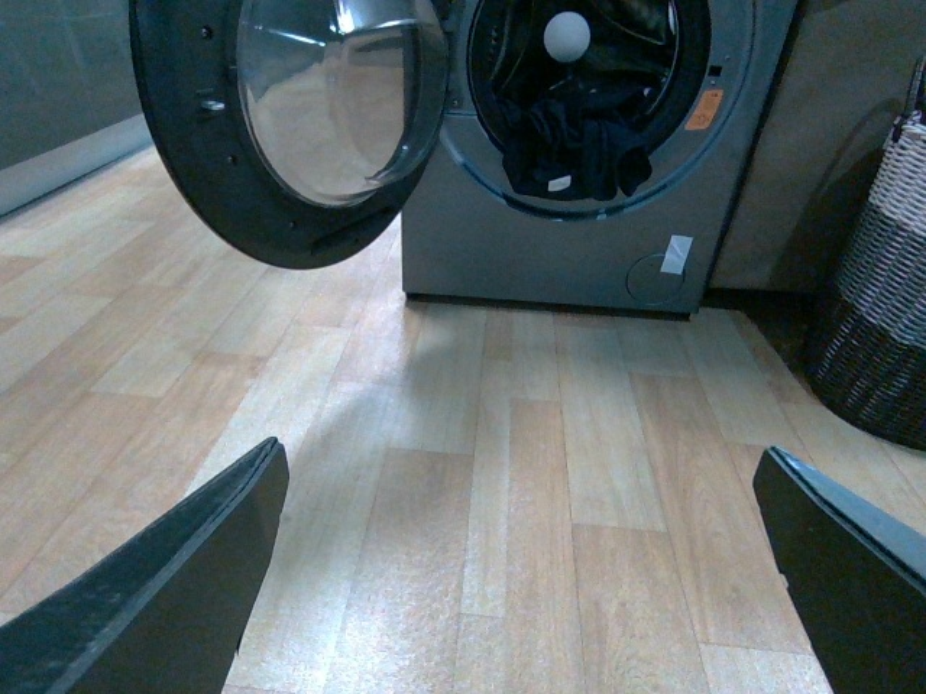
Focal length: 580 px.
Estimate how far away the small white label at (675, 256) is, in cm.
111.5
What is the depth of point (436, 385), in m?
1.000
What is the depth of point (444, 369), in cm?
103.7
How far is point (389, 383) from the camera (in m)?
0.993
